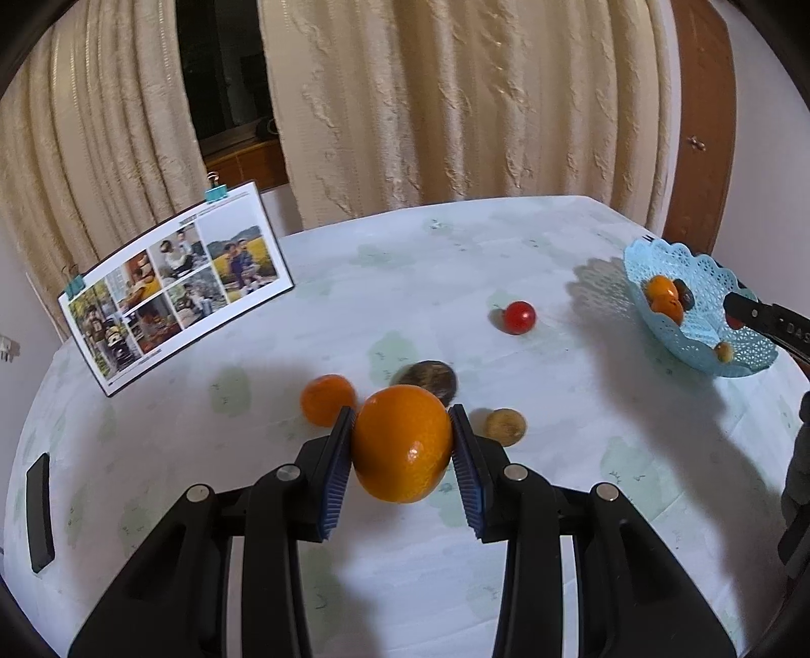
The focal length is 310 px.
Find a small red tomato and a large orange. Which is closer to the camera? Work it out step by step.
Small red tomato: at (519, 318), depth ~ 25.2 cm
Large orange: at (401, 443), depth ~ 9.4 cm
Comparison: 9.4 < 25.2
Closer to the camera: large orange
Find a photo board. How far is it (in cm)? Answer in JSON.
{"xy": [175, 291], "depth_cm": 28.1}
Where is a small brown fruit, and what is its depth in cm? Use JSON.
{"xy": [504, 426], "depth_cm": 17.8}
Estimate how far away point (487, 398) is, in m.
0.218
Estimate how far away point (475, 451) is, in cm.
8.6
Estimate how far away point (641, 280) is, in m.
0.272
